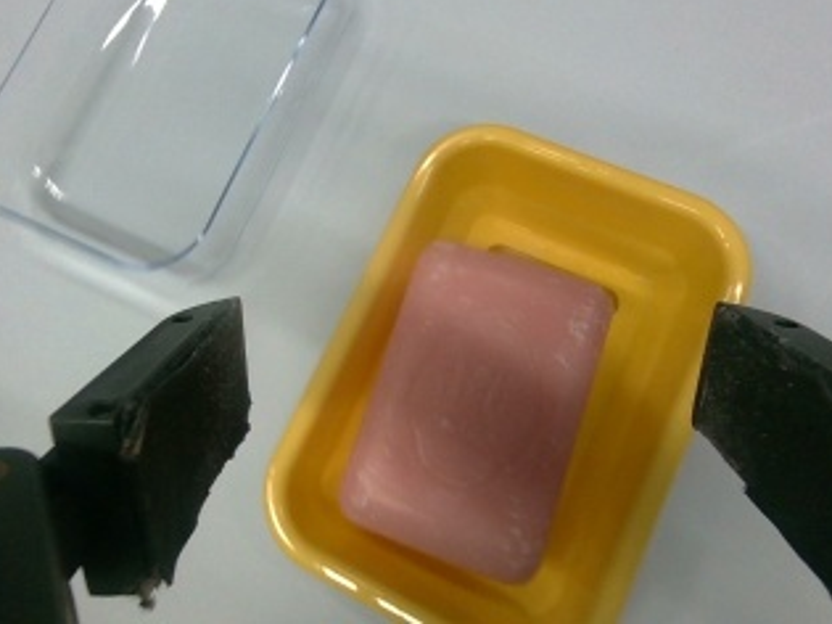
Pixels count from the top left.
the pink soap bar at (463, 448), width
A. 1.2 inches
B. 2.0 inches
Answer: B.
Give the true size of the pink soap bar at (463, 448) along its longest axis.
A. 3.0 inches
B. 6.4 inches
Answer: A.
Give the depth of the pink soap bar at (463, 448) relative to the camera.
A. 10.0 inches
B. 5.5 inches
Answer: B.
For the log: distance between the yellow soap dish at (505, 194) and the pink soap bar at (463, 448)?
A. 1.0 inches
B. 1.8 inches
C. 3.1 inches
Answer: C.
